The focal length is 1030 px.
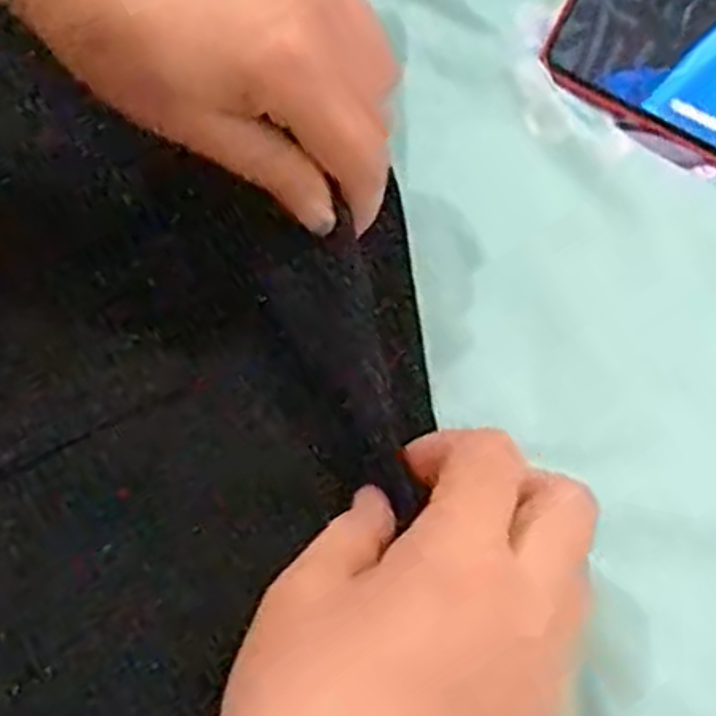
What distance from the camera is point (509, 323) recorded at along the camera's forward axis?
0.388 metres

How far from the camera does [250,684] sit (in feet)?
0.837

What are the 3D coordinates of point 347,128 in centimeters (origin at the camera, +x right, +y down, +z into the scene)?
(-0.3, -7.4, 32.7)

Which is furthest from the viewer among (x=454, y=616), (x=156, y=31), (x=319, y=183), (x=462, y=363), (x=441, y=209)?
(x=441, y=209)

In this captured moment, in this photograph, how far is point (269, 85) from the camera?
0.311 m

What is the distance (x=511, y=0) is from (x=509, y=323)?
7.16 inches

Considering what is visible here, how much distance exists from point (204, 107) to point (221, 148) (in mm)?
15

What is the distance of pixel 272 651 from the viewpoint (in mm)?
259

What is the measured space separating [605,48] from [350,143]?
0.188 metres

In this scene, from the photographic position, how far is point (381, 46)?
33.6cm

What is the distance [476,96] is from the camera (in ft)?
1.456

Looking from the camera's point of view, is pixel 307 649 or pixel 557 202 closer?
pixel 307 649

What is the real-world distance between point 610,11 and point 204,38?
232 millimetres

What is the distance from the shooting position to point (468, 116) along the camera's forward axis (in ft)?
1.431

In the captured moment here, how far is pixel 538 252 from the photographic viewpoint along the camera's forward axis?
1.327 feet

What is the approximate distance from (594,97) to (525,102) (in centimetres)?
4.1

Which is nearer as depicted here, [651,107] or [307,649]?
[307,649]

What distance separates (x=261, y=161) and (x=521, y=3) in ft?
0.704

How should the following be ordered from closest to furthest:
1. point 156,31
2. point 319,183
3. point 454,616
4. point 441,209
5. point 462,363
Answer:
1. point 454,616
2. point 156,31
3. point 319,183
4. point 462,363
5. point 441,209

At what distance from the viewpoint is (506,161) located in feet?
1.399

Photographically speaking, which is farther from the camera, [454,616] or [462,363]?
[462,363]

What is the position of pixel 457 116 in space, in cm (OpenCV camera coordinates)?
(4.3, -10.4, 43.7)

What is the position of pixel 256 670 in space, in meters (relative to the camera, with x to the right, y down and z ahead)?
(-0.024, 0.075, 0.257)
